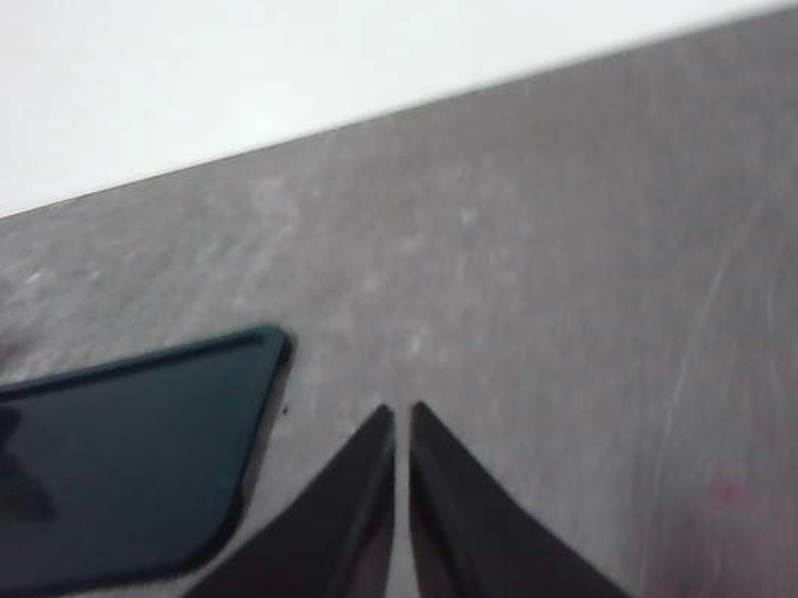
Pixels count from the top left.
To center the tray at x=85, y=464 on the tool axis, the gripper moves 16.4 centimetres left and 15.6 centimetres down.
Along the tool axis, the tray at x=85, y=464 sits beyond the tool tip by 19.3 centimetres.
